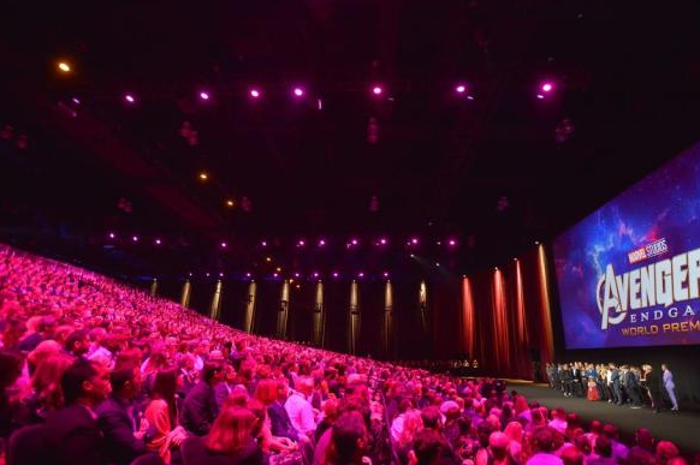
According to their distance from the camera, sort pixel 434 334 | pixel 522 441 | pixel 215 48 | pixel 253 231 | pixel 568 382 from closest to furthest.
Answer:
pixel 522 441, pixel 215 48, pixel 568 382, pixel 253 231, pixel 434 334

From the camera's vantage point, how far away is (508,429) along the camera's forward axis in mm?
3940

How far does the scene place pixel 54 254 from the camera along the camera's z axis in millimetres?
23695

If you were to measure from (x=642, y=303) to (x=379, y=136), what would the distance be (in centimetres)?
747

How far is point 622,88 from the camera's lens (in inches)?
336

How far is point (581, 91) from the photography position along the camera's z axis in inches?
349

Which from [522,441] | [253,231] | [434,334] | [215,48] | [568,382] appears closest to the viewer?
[522,441]

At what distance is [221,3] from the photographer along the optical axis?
7431mm

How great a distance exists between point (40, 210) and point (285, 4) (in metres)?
20.7

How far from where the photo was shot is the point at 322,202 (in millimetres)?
16336

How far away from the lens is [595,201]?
1172 centimetres

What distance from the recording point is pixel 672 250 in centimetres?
872

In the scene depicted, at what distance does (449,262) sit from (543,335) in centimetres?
599

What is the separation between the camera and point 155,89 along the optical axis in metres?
9.15

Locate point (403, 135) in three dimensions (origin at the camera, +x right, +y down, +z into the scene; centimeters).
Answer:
(138, -250, 1088)

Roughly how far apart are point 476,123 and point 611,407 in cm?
768

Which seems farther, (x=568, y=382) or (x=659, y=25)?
(x=568, y=382)

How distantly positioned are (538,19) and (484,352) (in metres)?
17.9

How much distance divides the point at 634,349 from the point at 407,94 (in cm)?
905

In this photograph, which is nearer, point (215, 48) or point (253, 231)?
point (215, 48)

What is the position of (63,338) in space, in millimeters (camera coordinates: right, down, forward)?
(-3594, 1328, 5451)

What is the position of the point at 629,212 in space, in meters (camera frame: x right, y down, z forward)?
(6.81, -0.50, 10.13)

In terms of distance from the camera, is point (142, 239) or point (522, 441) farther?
point (142, 239)
